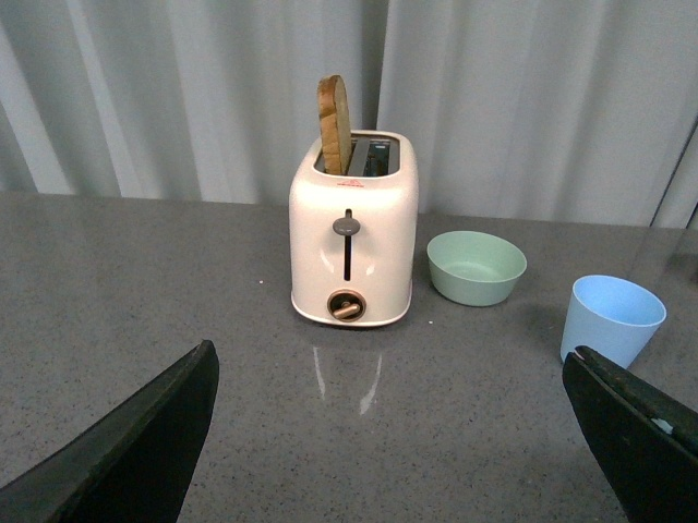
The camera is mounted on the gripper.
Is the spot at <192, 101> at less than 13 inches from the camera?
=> no
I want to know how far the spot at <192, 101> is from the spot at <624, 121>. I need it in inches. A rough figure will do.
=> 25
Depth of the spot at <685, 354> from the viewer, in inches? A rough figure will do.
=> 18
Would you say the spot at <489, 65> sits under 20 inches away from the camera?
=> no
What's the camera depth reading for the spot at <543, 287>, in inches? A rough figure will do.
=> 22
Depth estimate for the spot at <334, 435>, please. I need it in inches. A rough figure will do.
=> 14
